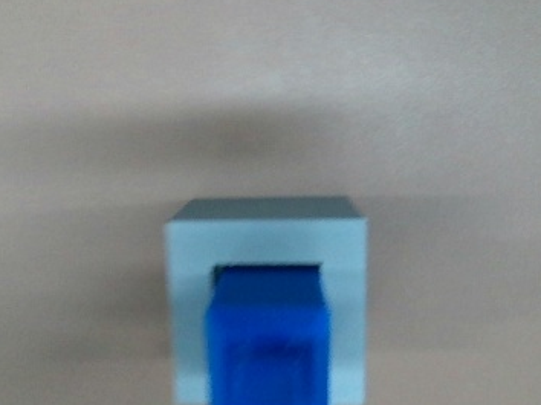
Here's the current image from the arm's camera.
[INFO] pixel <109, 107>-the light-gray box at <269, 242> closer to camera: light-gray box at <269, 242>
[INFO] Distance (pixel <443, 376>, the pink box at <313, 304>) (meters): not in view
